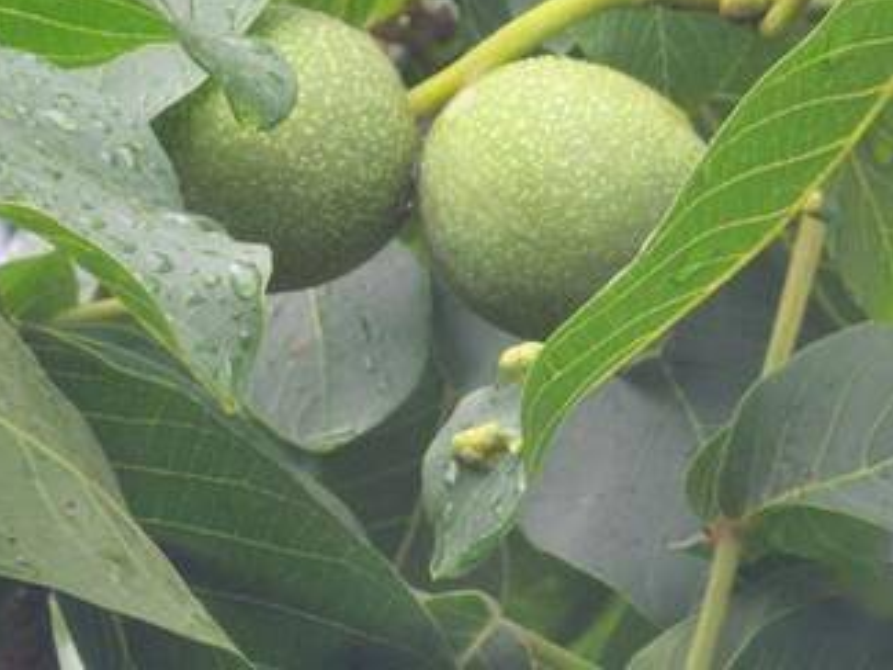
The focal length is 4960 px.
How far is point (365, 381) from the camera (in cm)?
94.1
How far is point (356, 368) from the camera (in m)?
0.94
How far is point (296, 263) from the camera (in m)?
0.84
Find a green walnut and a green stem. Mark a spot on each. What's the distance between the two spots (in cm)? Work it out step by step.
Green walnut: pixel (304, 155), depth ≈ 83.3 cm
Green stem: pixel (577, 9), depth ≈ 87.9 cm
Gap across the image ≈ 5.4 cm
Depth gap = 87.9 - 83.3 = 4.6 cm
Straight-line distance = sqrt(gap across the image^2 + depth gap^2) = sqrt(5.4^2 + 4.6^2) = 7.1 cm
